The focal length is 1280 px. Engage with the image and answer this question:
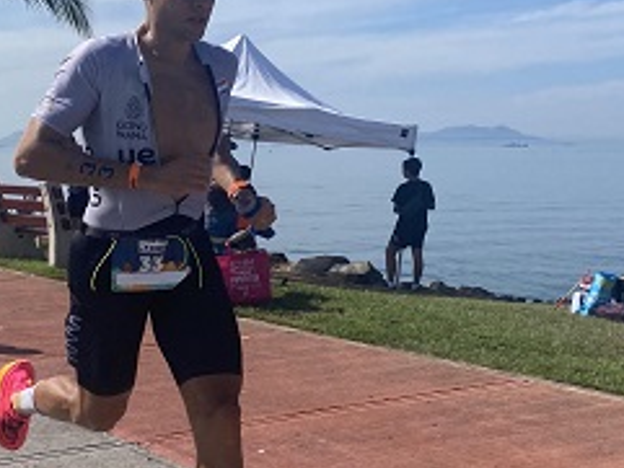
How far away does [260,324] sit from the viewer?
9.54 meters

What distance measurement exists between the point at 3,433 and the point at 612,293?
37.9 ft

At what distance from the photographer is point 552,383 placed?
7156 millimetres

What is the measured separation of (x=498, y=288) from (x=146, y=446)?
2058cm

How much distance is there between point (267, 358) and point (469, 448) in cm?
259

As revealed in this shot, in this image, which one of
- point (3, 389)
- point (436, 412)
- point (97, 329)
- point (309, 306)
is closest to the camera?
point (97, 329)

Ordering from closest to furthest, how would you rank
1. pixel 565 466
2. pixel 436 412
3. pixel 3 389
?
pixel 3 389, pixel 565 466, pixel 436 412

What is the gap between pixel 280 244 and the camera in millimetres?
35374

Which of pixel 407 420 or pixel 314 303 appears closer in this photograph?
pixel 407 420

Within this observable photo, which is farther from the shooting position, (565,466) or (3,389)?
(565,466)

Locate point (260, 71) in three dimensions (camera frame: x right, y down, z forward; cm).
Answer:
(-76, -236, 1861)

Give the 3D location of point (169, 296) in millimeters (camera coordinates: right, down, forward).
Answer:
(-395, 173, 3537)

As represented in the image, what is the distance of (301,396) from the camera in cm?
678

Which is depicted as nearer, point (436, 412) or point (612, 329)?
point (436, 412)

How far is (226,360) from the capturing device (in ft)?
11.4

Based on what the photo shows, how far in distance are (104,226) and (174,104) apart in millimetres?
392

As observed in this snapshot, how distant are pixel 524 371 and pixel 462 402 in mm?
1033

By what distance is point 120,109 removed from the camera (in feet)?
11.5

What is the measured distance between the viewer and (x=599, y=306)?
47.9 feet

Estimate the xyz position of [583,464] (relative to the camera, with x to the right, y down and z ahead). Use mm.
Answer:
(1132, 963, 5396)

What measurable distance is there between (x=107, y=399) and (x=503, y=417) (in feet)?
9.84

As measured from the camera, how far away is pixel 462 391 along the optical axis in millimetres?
6915

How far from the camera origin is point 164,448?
18.2 feet
